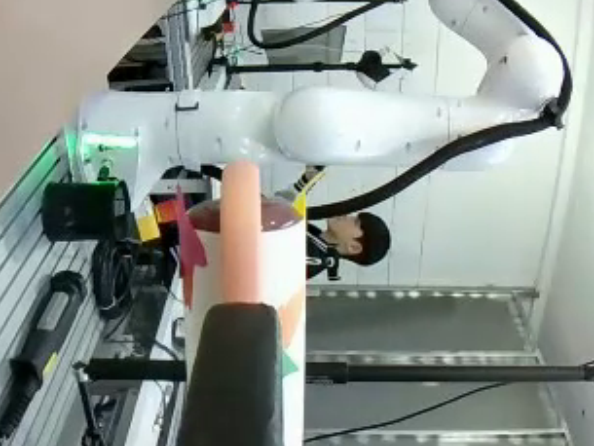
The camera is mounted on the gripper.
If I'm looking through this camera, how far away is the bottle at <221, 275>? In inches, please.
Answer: About 7.7 inches.
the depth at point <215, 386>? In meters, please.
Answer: Around 0.129 meters.
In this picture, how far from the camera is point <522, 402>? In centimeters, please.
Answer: 371.5 centimeters, roughly.
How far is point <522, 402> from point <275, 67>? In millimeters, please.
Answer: Estimated: 2264 millimeters.
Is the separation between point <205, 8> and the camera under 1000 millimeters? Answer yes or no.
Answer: No.
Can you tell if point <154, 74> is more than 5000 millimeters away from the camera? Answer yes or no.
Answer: No.
